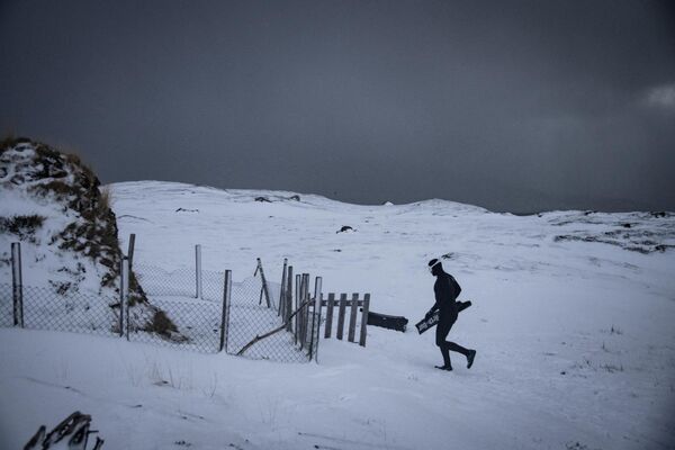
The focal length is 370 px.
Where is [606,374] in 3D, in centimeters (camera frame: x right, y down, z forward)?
(580, 321, 803)

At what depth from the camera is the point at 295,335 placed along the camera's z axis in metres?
8.38

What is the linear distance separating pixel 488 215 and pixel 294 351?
155 ft

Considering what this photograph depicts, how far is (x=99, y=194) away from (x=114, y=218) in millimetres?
727

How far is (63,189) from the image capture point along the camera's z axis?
8.77 metres

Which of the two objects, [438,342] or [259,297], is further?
[259,297]

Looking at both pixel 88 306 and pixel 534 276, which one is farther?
pixel 534 276

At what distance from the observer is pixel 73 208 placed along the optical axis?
343 inches

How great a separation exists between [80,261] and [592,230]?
34.8m

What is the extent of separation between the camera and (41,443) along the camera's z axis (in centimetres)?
267

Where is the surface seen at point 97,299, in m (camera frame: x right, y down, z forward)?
(-4.98, 1.55, 7.73)

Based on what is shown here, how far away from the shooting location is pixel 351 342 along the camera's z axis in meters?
9.41

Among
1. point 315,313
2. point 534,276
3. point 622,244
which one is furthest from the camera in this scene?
point 622,244

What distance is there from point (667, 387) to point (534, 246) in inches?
777

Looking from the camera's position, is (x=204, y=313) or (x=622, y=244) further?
(x=622, y=244)

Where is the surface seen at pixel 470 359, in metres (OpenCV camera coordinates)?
(2.79, 2.81, 7.80)

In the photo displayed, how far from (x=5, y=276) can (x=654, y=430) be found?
37.3 feet

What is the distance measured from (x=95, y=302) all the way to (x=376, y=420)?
20.5 ft

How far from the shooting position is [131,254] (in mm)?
10219

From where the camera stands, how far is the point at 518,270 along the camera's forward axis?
2012 cm

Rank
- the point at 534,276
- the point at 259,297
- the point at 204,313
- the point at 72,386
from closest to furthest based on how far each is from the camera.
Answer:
the point at 72,386
the point at 204,313
the point at 259,297
the point at 534,276

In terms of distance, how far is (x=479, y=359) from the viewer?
30.0ft

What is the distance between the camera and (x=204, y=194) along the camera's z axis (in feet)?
242
